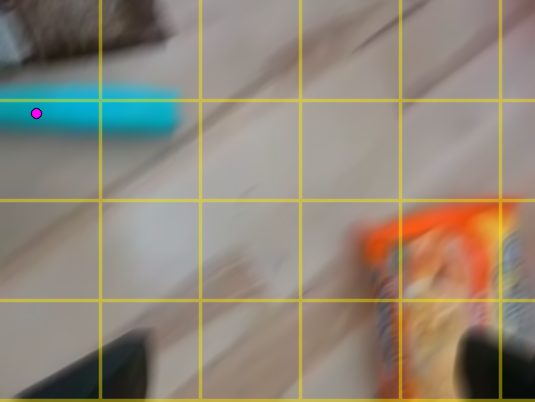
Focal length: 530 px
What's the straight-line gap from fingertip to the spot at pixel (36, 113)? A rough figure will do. 16 centimeters away.
